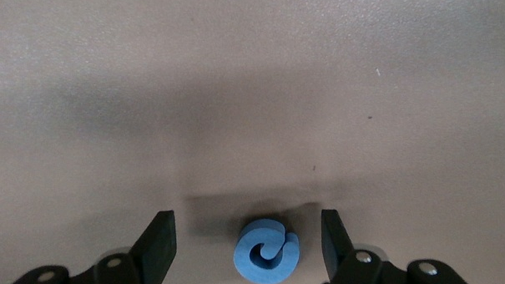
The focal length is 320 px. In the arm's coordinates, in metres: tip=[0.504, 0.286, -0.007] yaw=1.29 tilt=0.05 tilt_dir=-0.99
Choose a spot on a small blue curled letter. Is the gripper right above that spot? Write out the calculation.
Small blue curled letter: pixel (265, 251)
Where the gripper would land: (247, 221)
Gap right in the image ~ 0.009 m
Gap up in the image ~ -0.009 m
Image right, in the arm's axes = (cos(yaw), sin(yaw)) = (cos(1.29), sin(1.29)) = (0.277, 0.961)
Image up, in the arm's axes = (-sin(yaw), cos(yaw)) = (-0.961, 0.277)
Move = gap right * image right + gap up * image up = 0.009 * (0.277, 0.961) + (-0.009) * (-0.961, 0.277) = (0.011, 0.006) m
Target = tip + move = (0.504, 0.286) + (0.011, 0.006) = (0.515, 0.292) m
Distance to move = sqrt(0.011**2 + 0.006**2) = 0.013 m
Lined up (within 0.02 m)? 0.013 < 0.02, so yes
